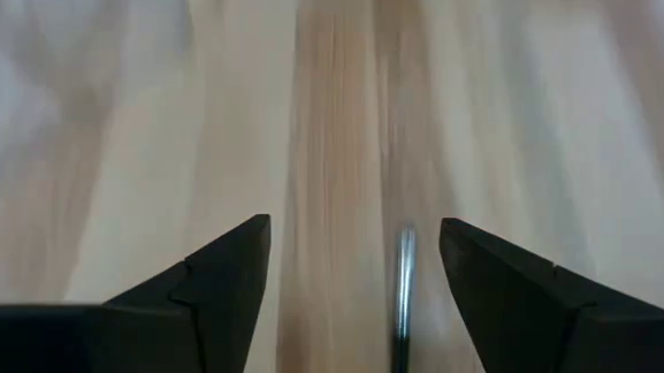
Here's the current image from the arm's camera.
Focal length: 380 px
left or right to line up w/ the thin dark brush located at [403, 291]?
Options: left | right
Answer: right
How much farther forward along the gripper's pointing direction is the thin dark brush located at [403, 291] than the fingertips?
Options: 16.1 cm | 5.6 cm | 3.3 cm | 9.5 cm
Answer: 3.3 cm
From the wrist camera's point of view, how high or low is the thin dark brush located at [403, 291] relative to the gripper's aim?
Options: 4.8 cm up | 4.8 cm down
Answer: 4.8 cm down
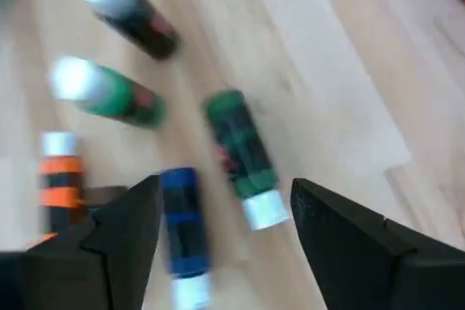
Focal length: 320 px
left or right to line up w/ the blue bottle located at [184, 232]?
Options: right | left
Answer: left
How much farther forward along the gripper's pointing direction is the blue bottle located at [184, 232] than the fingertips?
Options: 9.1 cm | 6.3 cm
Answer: 9.1 cm
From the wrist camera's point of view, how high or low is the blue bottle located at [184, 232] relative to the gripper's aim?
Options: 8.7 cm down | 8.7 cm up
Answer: 8.7 cm down
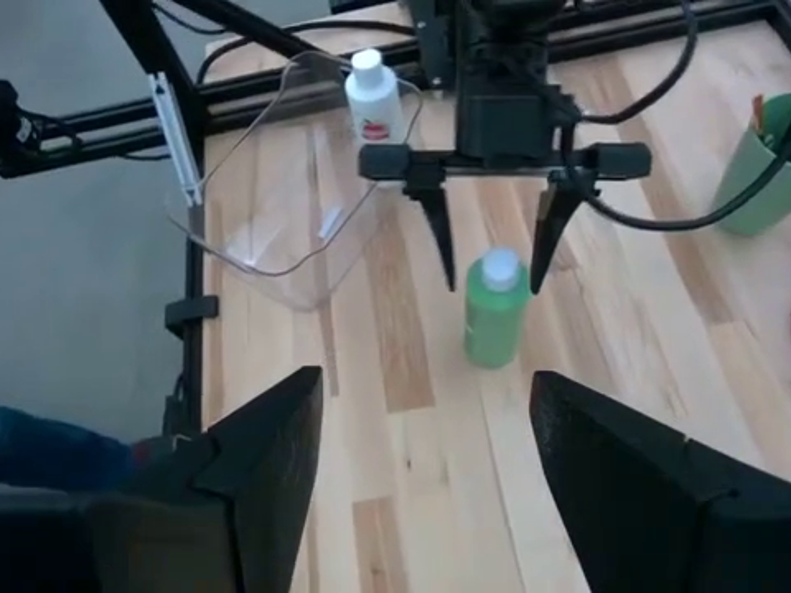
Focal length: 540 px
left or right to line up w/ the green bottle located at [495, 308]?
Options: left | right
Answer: right
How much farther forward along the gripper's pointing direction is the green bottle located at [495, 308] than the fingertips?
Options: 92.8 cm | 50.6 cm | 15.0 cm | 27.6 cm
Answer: 27.6 cm
